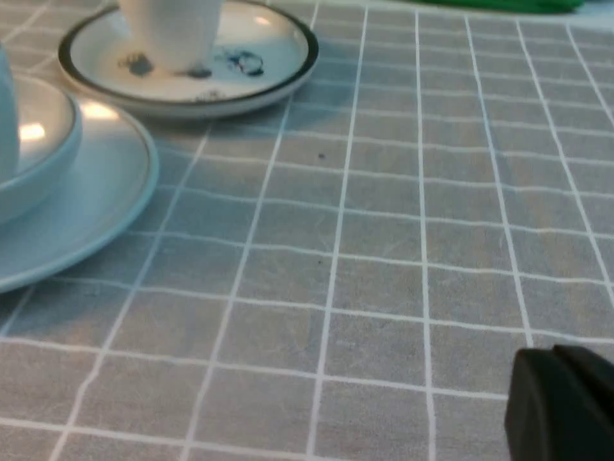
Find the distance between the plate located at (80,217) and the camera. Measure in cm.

30.3 cm

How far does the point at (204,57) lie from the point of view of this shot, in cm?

43.4 cm

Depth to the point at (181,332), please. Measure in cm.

26.7 cm

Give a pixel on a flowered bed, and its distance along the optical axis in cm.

not in frame

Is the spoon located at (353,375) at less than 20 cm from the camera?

spoon not found

